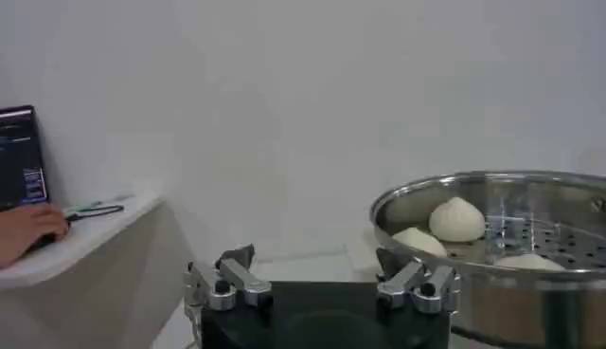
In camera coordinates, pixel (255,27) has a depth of 0.673 meters.
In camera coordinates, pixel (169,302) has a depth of 0.870 meters.
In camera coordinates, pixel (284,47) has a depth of 0.679 meters.
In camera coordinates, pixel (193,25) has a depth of 0.683 meters.
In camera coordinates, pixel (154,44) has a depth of 0.700 meters.
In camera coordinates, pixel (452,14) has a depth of 0.639 meters.
